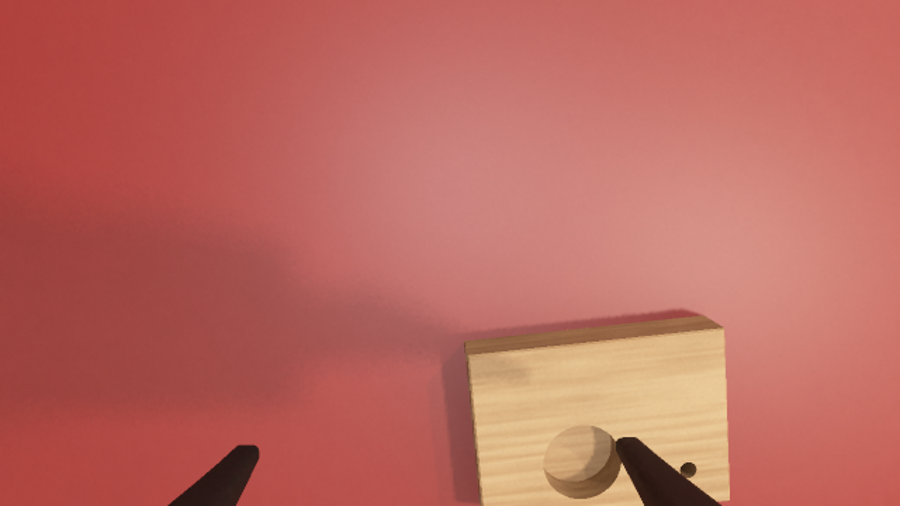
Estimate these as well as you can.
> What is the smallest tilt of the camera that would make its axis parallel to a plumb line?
10°.
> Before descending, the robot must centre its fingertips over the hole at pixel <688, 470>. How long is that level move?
7.3 centimetres.
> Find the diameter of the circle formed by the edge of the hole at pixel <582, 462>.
2.1 centimetres.
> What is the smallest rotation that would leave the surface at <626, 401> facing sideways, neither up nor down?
90°.
